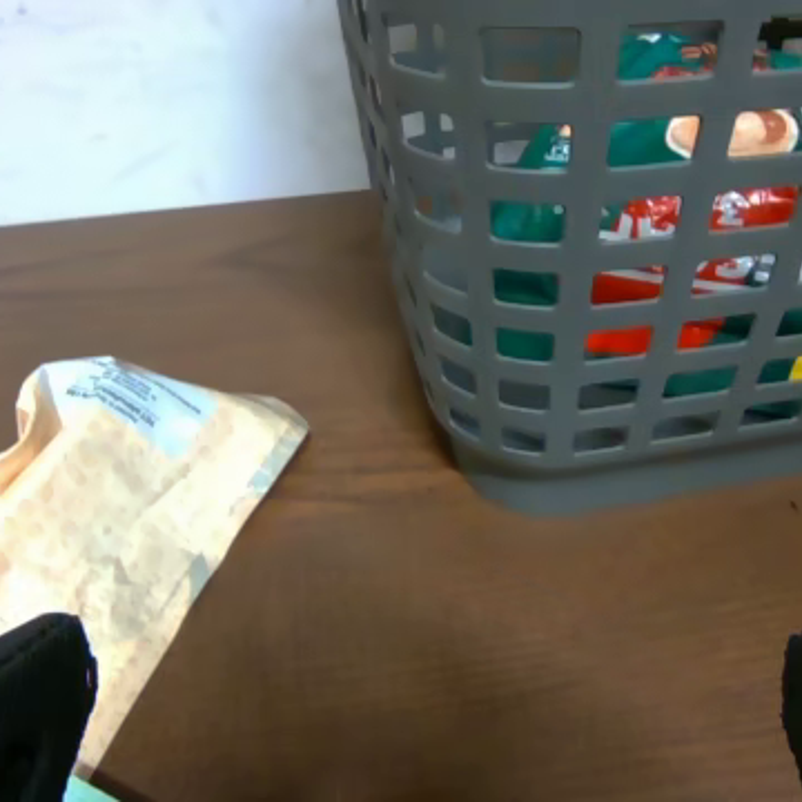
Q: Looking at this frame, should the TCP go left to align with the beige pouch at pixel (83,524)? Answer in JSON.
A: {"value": true}
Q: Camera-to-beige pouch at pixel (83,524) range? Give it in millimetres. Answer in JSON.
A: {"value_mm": 276}
